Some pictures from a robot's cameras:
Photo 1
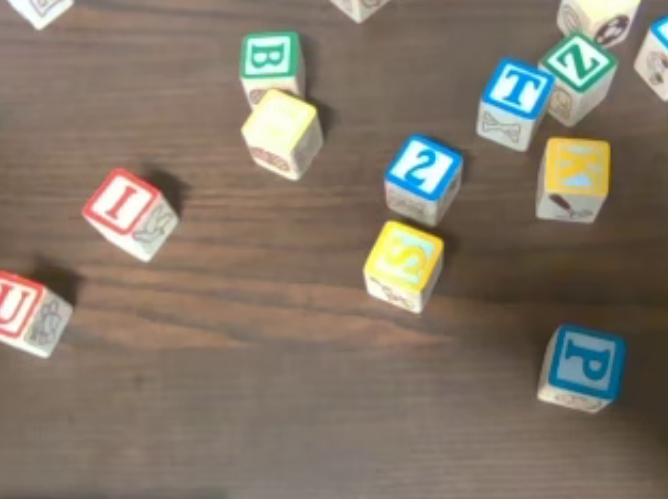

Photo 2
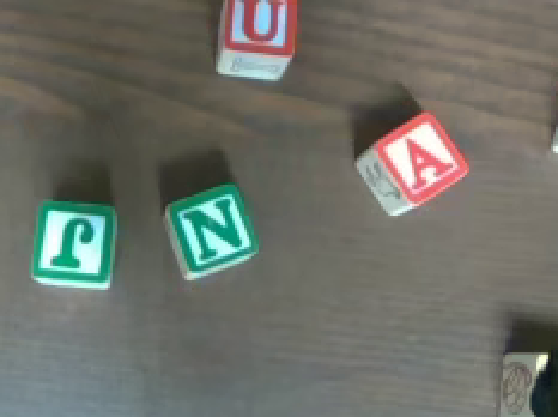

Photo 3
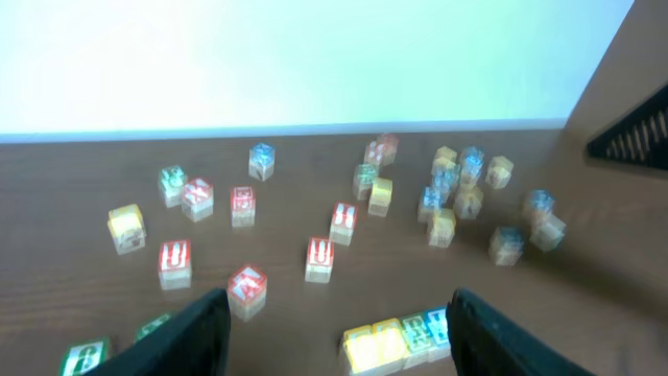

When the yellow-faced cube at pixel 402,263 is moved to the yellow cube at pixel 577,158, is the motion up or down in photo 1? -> Up
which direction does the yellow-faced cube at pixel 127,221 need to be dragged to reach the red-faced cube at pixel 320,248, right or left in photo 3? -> Right
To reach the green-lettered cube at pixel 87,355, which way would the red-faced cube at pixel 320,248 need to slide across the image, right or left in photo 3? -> Left
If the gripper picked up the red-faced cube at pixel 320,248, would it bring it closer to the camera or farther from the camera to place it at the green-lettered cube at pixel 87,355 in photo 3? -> Closer
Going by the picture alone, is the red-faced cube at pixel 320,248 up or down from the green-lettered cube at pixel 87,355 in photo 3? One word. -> Up
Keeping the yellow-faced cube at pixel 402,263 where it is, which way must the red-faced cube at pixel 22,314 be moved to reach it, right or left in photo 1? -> Right
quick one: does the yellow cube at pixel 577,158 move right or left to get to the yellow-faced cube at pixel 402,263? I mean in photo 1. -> Left
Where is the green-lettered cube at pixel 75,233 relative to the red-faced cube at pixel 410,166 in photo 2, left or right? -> Left
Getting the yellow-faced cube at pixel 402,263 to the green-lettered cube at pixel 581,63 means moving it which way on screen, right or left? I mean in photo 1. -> Right
